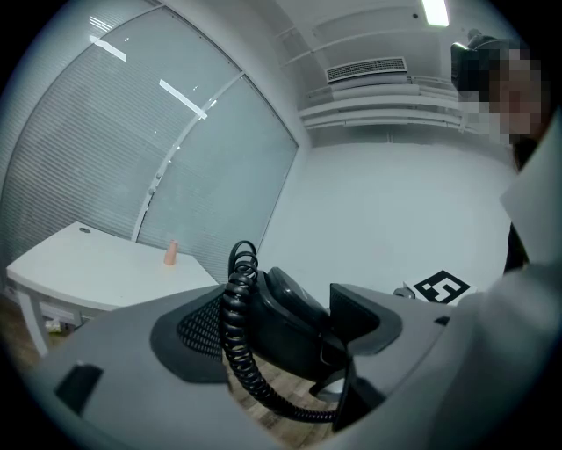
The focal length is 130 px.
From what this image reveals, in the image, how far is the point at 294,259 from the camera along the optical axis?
4.005 feet

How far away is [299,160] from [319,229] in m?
0.907

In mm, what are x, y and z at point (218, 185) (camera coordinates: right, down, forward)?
(-453, -279, 884)

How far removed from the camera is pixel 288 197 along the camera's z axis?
4.858ft

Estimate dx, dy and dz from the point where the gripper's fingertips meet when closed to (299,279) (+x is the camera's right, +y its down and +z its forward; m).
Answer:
(0.161, 0.443, 1.013)

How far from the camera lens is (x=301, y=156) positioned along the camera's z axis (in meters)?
1.549

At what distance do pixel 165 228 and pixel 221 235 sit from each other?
0.410 meters

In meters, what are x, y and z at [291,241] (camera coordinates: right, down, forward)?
(0.110, 0.177, 1.307)

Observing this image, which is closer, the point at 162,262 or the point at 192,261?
the point at 162,262

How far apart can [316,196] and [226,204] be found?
88.6 centimetres

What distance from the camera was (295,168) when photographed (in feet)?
4.915

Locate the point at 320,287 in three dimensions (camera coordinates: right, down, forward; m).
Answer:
(0.325, 0.535, 1.012)

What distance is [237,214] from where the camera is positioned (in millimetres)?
1063

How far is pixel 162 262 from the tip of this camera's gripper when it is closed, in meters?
0.771

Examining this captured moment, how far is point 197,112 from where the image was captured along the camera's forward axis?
2.028 ft

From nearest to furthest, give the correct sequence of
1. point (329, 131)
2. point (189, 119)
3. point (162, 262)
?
point (162, 262) < point (189, 119) < point (329, 131)

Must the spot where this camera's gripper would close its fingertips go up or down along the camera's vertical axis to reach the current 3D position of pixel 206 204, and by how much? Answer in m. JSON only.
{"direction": "up", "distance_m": 0.188}

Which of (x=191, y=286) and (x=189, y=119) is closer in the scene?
(x=191, y=286)

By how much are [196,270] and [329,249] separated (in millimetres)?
1007

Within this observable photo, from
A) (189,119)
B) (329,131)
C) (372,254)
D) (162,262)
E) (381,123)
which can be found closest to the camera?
(162,262)

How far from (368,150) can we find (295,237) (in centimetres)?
127.6

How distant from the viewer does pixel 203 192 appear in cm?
81.4

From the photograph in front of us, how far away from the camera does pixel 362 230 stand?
101.3cm

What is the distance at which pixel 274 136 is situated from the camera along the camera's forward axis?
1178 mm

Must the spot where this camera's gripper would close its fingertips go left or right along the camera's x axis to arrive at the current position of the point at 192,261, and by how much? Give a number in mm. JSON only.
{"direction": "left", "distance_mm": 564}

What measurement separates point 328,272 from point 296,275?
0.960 feet

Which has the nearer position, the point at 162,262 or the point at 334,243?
the point at 162,262
